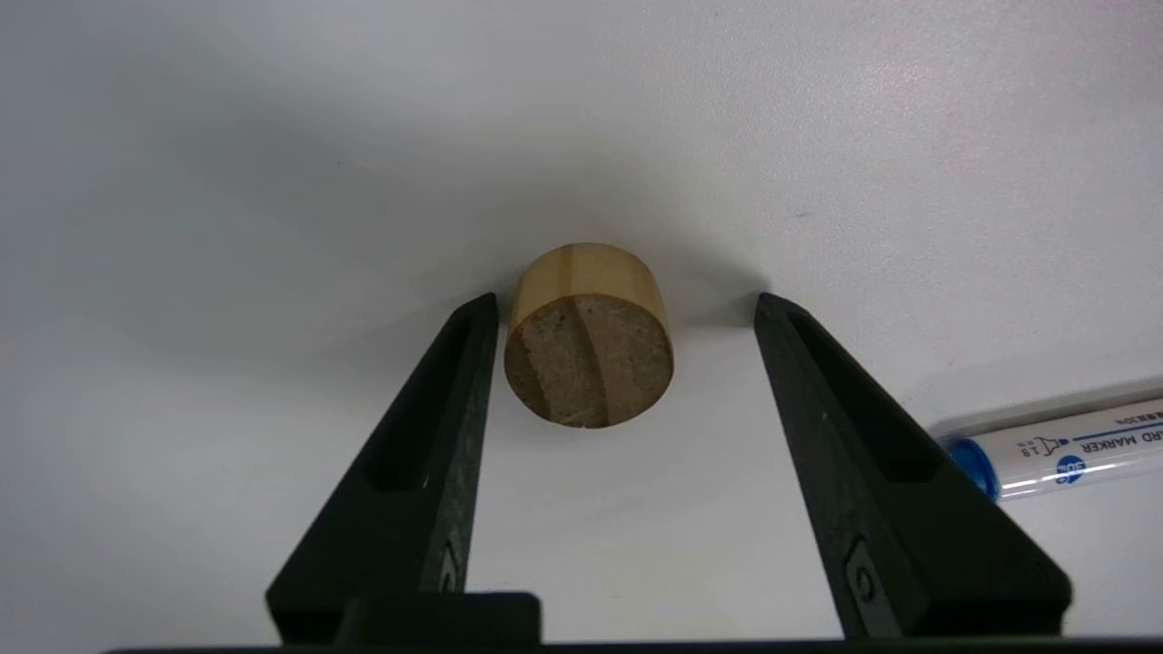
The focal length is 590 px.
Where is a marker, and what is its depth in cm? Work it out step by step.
Location: (1056, 455)
Endpoints: (1054, 420), (1067, 488)
Size in pixels = sqrt((1067 - 1054)^2 + (488 - 420)^2) = 69 px
Actual size ≈ 1.6 cm
Depth = focal length * actual size / size in pixels = 590 * 1.6 / 69 = 13.7 cm
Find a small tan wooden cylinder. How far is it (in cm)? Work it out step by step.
Location: (587, 348)
Endpoints: (588, 243), (588, 427)
Size in pixels = 427 - 243 = 184 px
Actual size ≈ 3.7 cm
Depth = focal length * actual size / size in pixels = 590 * 3.7 / 184 = 11.9 cm
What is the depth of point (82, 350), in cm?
13.4
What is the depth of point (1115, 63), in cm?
10.2
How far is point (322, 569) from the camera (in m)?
0.070
